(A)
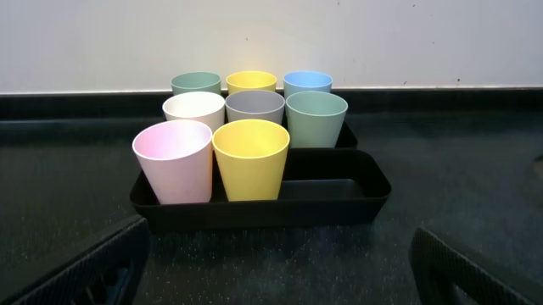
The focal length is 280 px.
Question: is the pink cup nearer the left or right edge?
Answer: Left.

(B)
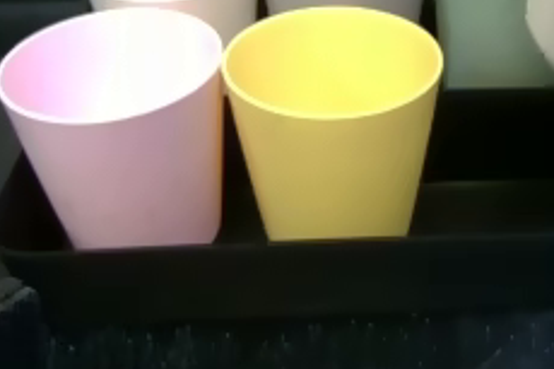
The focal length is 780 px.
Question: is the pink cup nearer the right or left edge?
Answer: Left.

